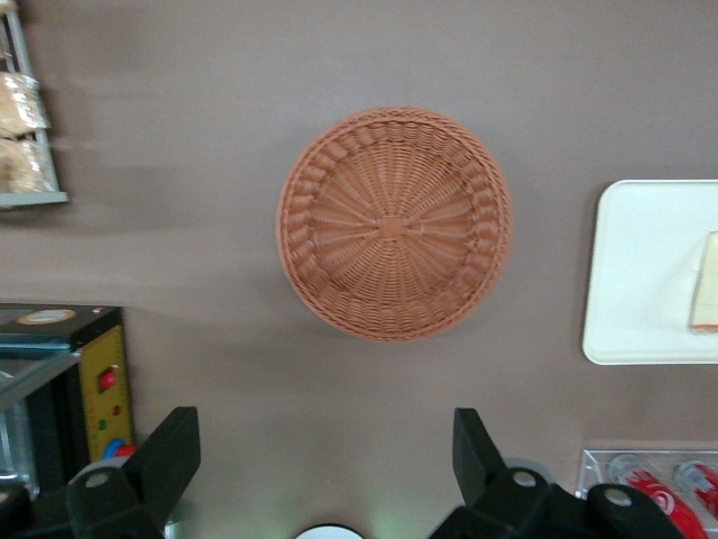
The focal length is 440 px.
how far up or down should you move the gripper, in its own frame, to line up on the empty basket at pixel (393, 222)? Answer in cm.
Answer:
The gripper should go 5.1 centimetres up.
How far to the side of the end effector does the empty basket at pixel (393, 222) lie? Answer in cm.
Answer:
5.6 centimetres right or so.
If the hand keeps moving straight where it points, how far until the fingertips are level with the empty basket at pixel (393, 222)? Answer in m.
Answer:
Estimated 0.434 metres.
